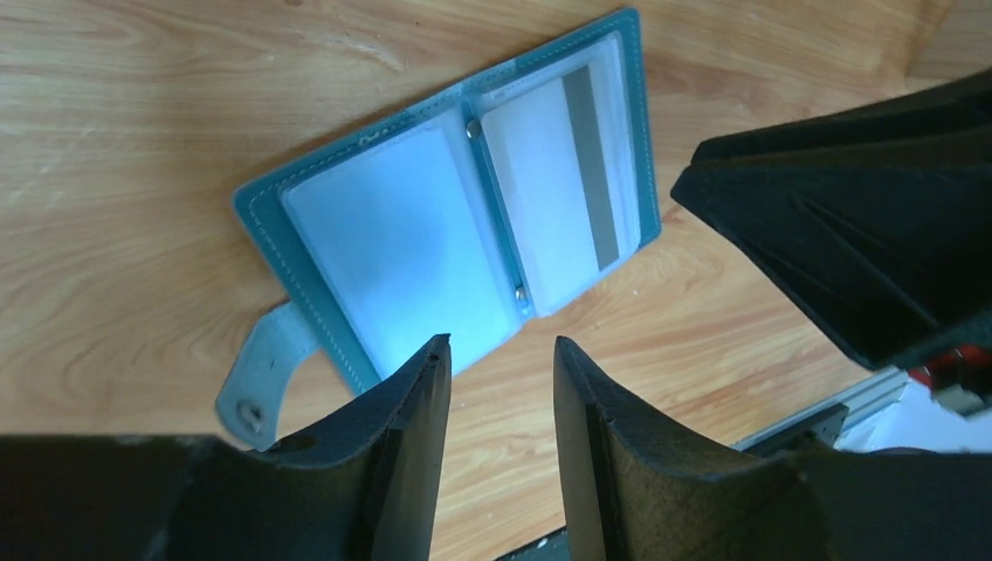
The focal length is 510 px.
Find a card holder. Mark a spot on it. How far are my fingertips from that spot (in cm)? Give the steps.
Where the fingertips would meet: at (500, 344), depth ≈ 14.9 cm
Card holder: at (442, 227), depth ≈ 17.6 cm
Ahead = object depth - fingertip depth = 17.6 - 14.9 = 2.7 cm
Right of the fingertips ≈ -2.0 cm
Down from the fingertips ≈ -3.8 cm
Straight-line distance = √(ahead² + right² + down²) = √(2.7² + (-2.0)² + (-3.8)²) = 5.1 cm
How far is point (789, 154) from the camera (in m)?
0.140
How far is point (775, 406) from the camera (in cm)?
43.8
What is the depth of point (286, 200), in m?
0.144
